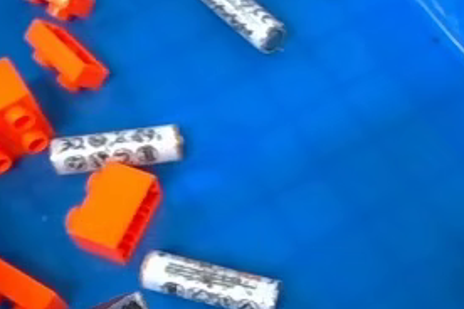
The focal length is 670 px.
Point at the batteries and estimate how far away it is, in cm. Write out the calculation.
Position in the image: (209, 284)
Edge pixels: (142, 268), (277, 301)
Span in the image = sqrt((277 - 142)^2 + (301 - 268)^2) = 139 px
Physical span: about 4.5 cm
Depth = focal length * physical span / span in the image = 670 * 4.5 / 139 = 21.7 cm
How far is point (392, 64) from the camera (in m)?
0.268
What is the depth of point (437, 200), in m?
0.248
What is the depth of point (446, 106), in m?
0.261
